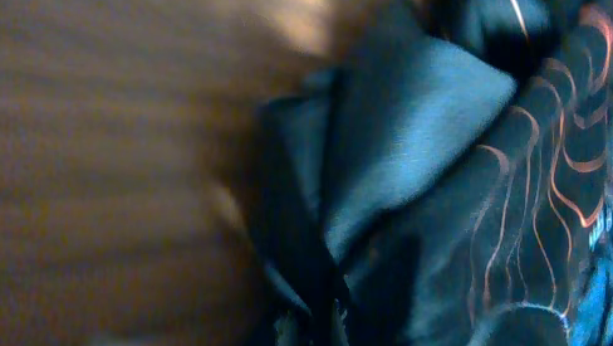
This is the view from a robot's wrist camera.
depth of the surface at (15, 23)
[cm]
4.9

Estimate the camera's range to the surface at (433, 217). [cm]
10.3

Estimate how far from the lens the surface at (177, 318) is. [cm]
7.7

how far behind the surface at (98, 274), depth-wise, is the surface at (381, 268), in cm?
3.3

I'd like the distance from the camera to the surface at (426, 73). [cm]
10.2

